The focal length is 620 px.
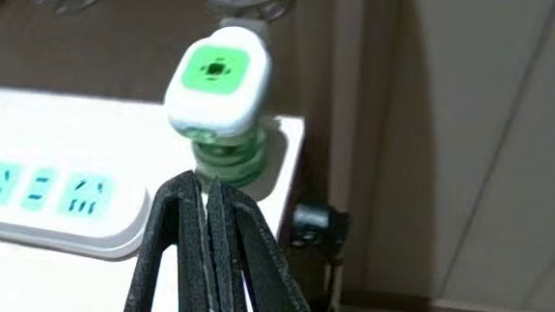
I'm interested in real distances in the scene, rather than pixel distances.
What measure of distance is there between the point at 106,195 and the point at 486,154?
387mm

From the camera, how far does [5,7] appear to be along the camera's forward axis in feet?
1.701

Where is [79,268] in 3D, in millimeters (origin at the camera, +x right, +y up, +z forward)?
(-123, -69, 368)

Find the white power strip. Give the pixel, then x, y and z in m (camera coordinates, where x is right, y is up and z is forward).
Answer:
(28,195), at (-0.160, -0.024, 0.377)

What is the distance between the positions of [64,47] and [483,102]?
0.351m

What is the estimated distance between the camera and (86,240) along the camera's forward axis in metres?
0.363

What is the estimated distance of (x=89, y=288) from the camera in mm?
357

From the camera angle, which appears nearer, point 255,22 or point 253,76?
point 253,76

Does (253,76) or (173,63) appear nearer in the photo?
(253,76)

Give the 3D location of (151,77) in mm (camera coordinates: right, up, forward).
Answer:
(-94, 58, 458)

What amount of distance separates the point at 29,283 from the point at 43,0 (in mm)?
250

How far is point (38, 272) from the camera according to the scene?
1.207ft

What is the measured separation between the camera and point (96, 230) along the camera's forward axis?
1.192 ft

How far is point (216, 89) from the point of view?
0.337 m

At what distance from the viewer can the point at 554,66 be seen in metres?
0.537

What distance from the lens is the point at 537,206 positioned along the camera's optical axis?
2.287 feet

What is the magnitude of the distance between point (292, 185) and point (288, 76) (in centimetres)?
9.5
